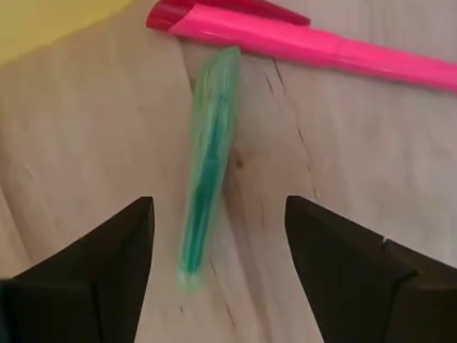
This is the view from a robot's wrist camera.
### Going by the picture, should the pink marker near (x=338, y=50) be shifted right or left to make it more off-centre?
right

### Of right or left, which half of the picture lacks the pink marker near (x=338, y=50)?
left

